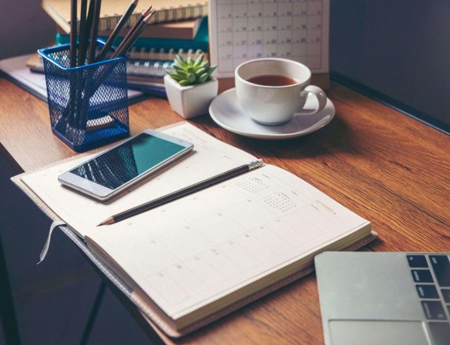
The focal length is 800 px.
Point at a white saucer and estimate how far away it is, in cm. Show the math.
Pixel: (253, 129)
Endpoints: (209, 114), (328, 123)
Size in the image = √((328 - 209)² + (123 - 114)²) = 119 px
Real size ≈ 12.7 cm
Depth = focal length · real size / size in the image = 800 · 12.7 / 119 = 85.4 cm
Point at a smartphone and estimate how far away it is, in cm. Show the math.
Pixel: (125, 164)
Endpoints: (64, 185), (189, 142)
Size in the image = √((189 - 64)² + (185 - 142)²) = 132 px
Real size ≈ 12.6 cm
Depth = focal length · real size / size in the image = 800 · 12.6 / 132 = 76.4 cm
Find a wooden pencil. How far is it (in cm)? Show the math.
Pixel: (180, 193)
Endpoints: (97, 225), (261, 161)
Size in the image = √((261 - 97)² + (225 - 161)²) = 176 px
Real size ≈ 16.1 cm
Depth = focal length · real size / size in the image = 800 · 16.1 / 176 = 73.2 cm
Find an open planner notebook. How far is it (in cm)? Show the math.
Pixel: (203, 230)
Endpoints: (13, 179), (373, 235)
Size in the image = √((373 - 13)² + (235 - 179)²) = 364 px
Real size ≈ 30.6 cm
Depth = focal length · real size / size in the image = 800 · 30.6 / 364 = 67.3 cm
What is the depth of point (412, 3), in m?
0.925
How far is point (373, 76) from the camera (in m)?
1.012
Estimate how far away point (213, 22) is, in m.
0.912
